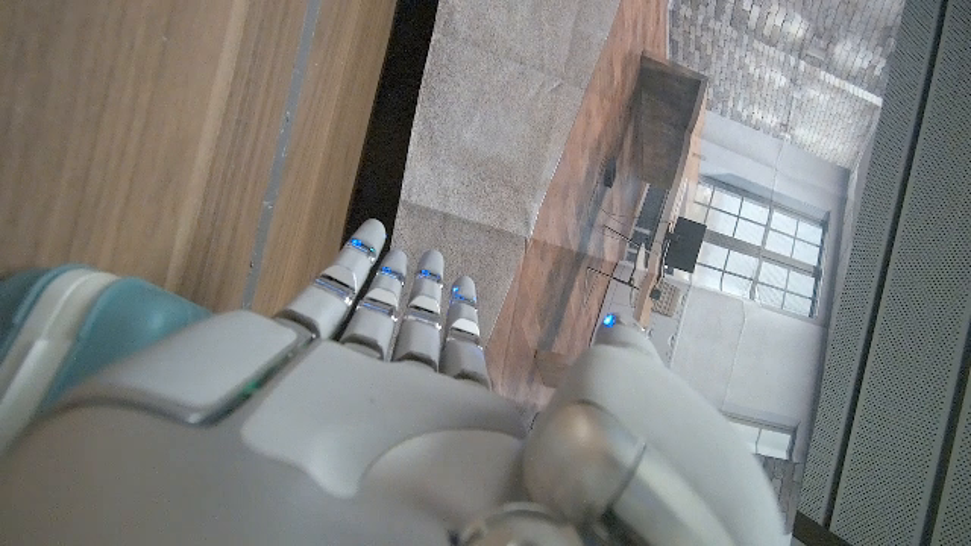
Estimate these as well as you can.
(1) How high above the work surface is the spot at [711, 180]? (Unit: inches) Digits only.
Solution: 21.1
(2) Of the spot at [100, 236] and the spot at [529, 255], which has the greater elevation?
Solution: spot at [529, 255]
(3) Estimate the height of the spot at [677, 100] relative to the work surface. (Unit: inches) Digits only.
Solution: 17.4
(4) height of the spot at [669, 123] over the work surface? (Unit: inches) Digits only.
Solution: 17.3
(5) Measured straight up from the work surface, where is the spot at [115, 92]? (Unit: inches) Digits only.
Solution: 0.0
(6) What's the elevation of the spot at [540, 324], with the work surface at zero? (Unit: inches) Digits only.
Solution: 12.3
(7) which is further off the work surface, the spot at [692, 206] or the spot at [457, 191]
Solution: spot at [692, 206]
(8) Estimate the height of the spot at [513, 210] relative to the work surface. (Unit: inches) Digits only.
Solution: 9.0
